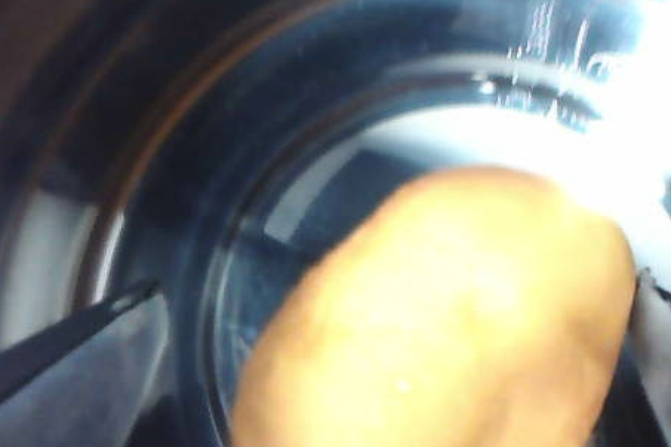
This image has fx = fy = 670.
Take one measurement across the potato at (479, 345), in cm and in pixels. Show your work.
True size ≈ 6.2 cm
Edge pixels: (255, 345), (619, 345)
Apparent size = 619 - 255 = 364 px
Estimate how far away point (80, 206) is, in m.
0.157
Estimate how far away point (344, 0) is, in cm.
15.8
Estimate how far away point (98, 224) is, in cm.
16.1
